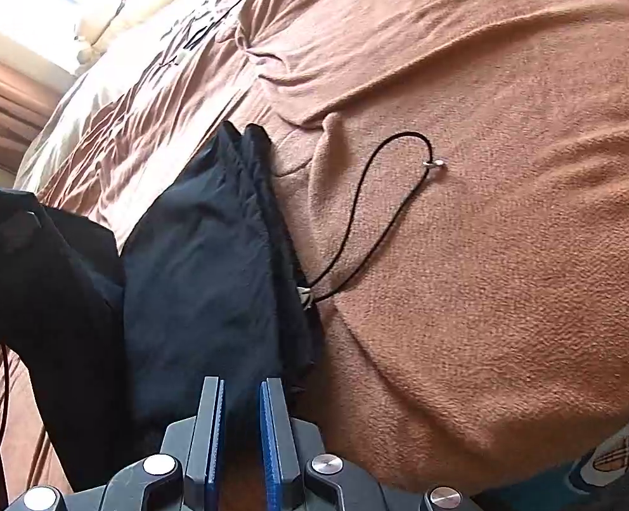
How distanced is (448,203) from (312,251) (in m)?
0.070

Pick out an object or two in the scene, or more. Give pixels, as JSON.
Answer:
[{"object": "black drawstring", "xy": [379, 192]}, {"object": "bedspread", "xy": [531, 148]}, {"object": "pants", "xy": [208, 268]}]

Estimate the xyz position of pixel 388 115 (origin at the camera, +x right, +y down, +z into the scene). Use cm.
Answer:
(4.2, -7.6, 20.9)

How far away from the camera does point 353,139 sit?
21.6 centimetres

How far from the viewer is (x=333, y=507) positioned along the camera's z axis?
0.068m

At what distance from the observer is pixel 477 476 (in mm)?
119

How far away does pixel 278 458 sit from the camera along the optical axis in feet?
0.253

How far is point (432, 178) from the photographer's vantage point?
176 mm

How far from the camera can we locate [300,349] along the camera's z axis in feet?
0.496

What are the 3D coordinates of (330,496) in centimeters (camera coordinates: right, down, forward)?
(0.5, 4.7, 6.9)

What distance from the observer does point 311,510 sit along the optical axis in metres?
0.067

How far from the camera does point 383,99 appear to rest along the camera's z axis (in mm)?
216
